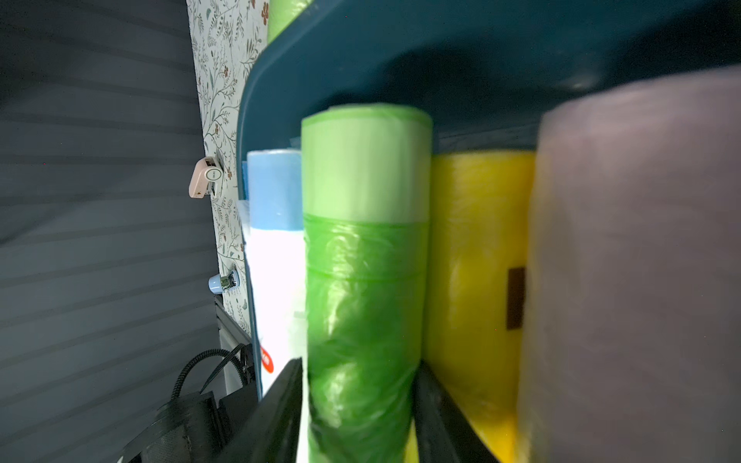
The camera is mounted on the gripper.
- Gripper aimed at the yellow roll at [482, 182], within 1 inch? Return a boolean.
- false
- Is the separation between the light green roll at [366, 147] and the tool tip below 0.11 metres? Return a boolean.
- true
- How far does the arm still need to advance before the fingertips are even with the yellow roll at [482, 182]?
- about 0.013 metres
